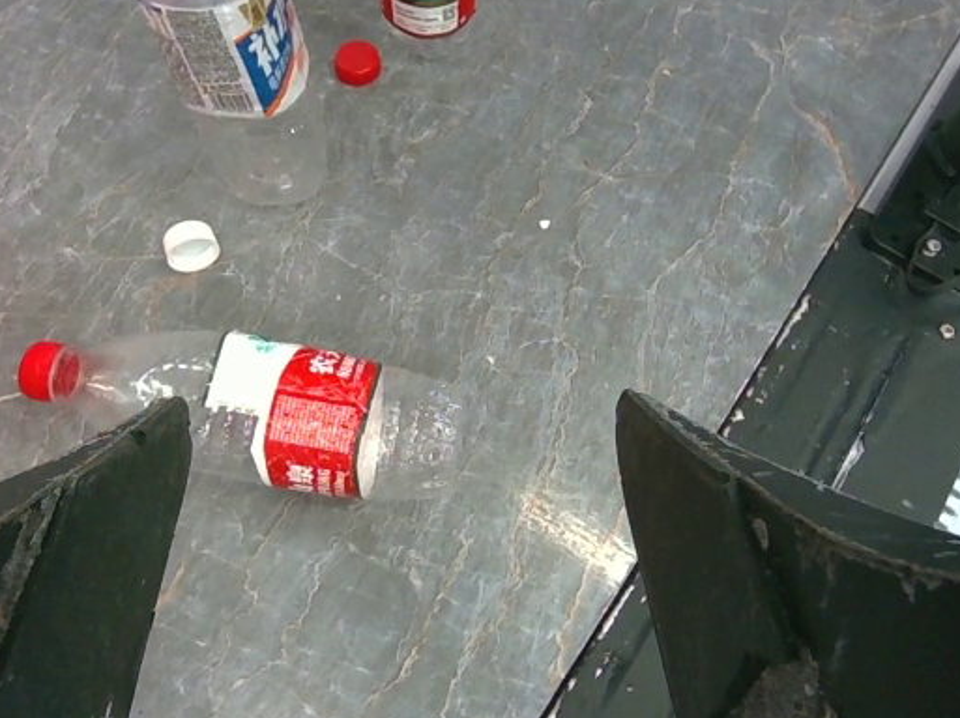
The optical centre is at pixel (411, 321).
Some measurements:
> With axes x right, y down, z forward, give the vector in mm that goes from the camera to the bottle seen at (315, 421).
[-46, 47, 348]
